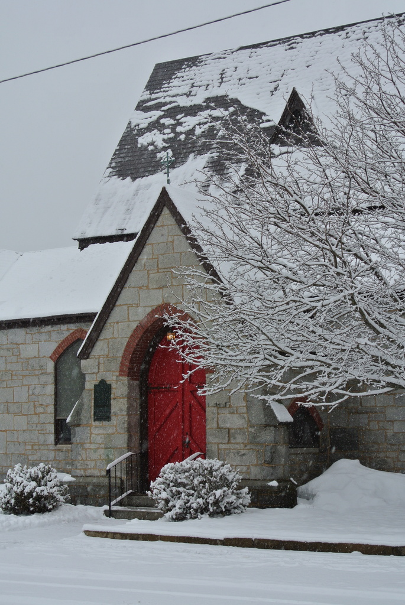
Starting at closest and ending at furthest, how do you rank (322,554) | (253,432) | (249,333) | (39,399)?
(322,554) → (249,333) → (253,432) → (39,399)

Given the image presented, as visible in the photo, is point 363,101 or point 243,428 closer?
point 363,101

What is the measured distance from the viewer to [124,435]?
13.6 metres

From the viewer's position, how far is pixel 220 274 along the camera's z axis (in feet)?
35.8

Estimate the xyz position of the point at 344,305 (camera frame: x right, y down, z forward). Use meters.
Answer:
(1.91, 0.04, 10.27)

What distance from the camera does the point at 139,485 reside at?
44.7 feet

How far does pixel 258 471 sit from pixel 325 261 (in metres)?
3.95

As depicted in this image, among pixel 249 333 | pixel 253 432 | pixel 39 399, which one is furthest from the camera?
pixel 39 399

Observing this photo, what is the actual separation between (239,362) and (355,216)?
2.53 m

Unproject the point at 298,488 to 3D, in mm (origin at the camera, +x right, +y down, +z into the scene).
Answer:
(1626, 3166, 12977)

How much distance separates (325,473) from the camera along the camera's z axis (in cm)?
1298

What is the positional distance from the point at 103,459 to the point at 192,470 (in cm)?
297

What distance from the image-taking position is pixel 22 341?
16344 mm

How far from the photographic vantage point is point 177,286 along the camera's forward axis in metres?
13.4

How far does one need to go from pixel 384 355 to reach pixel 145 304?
5142 mm

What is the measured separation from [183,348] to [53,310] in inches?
131

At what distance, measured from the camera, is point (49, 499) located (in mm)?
13102

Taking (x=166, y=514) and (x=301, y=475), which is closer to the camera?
(x=166, y=514)

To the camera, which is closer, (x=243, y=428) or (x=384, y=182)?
(x=384, y=182)

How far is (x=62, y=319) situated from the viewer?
52.3 ft

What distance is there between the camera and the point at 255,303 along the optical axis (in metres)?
11.5

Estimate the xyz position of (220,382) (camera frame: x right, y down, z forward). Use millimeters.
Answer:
(307, 1341, 12797)

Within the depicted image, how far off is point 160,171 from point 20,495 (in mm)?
9012
